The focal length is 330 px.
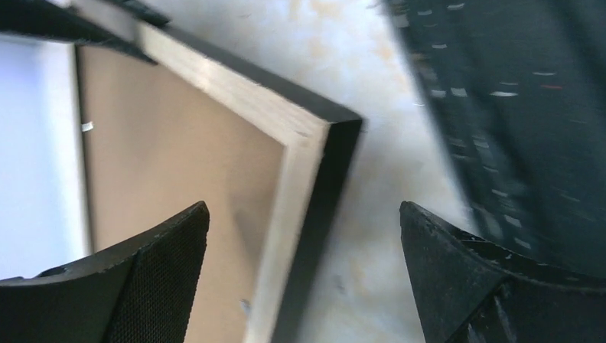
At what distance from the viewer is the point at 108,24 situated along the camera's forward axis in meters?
0.175

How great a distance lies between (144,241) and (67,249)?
2.260ft

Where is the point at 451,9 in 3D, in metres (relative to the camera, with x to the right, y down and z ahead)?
(0.058, -0.064, 0.128)

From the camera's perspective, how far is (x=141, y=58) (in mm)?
188

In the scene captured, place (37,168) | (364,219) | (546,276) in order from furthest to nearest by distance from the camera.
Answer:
(37,168) > (364,219) > (546,276)

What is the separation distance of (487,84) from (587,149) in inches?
1.51

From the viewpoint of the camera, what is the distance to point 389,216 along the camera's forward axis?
6.22 inches

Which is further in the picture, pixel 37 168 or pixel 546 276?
pixel 37 168

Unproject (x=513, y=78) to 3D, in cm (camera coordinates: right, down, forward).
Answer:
(7.5, -3.3, 11.6)

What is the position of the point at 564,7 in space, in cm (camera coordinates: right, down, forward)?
(8.4, -5.3, 10.4)

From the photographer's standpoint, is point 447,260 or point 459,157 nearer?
point 447,260

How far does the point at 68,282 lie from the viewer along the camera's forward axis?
6.2 cm

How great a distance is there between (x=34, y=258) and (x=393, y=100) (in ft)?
2.371

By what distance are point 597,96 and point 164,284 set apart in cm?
14.6

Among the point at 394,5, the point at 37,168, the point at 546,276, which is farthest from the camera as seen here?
the point at 37,168

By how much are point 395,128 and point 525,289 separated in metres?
0.098

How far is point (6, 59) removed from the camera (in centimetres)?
66.8

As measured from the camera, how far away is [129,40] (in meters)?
0.183

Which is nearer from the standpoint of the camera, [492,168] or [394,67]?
[492,168]

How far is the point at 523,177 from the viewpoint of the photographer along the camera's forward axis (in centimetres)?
11.7

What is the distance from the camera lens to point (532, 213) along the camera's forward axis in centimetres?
11.6

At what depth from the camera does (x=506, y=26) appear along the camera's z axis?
0.378ft
